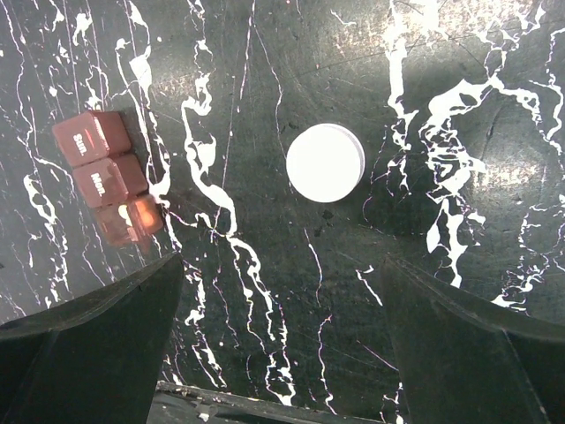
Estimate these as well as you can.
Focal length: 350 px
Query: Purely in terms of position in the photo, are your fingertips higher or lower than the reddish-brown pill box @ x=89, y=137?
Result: The fingertips are lower in the photo.
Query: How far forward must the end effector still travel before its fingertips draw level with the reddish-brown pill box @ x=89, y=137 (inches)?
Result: Looking down the gripper's axis, the fingertips are behind the reddish-brown pill box @ x=89, y=137 by 3.5 inches.
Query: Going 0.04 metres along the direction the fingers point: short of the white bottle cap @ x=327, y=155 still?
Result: Yes
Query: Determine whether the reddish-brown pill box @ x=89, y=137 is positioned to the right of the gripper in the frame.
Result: No
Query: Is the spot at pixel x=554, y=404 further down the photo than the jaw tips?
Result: Yes.
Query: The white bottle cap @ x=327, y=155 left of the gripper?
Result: No
